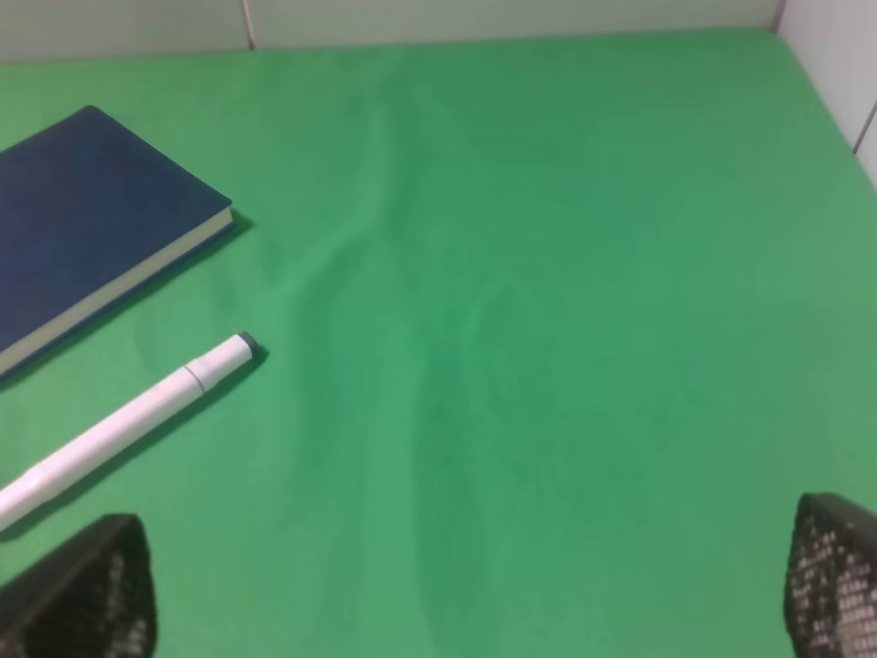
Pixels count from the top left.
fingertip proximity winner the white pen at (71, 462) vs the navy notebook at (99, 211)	The white pen
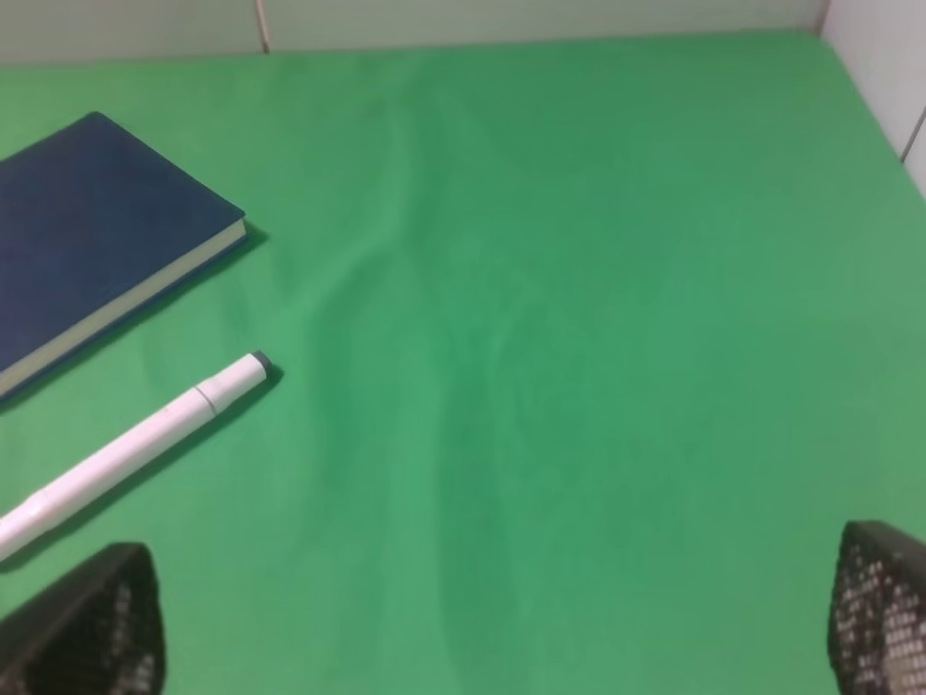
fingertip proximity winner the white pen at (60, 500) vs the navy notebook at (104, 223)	The white pen
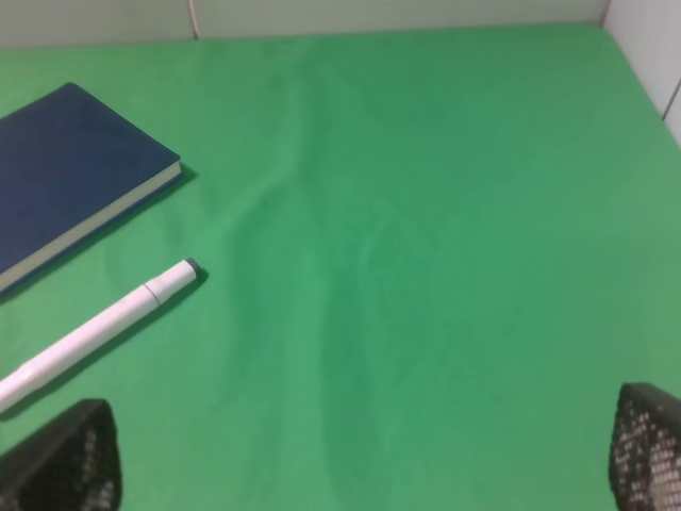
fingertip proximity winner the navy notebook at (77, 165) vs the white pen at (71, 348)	The white pen
